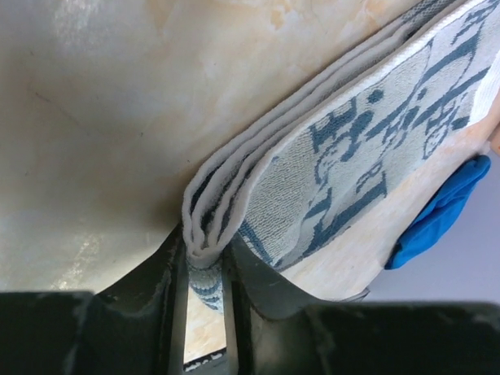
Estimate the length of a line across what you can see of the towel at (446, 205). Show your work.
True size ≈ 24.1 cm
Opposite edges: (395, 268), (487, 156)
Size in the image = sqrt((487 - 395)^2 + (268 - 156)^2) = 145 px
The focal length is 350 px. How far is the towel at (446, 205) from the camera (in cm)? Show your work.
Depth = focal length * true size / size in the image = 350 * 24.1 / 145 = 58.2 cm
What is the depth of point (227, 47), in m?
0.105
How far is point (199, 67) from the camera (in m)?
0.104
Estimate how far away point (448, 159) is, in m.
0.432
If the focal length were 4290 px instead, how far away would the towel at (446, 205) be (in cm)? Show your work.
Depth = focal length * true size / size in the image = 4290 * 24.1 / 145 = 713.0 cm
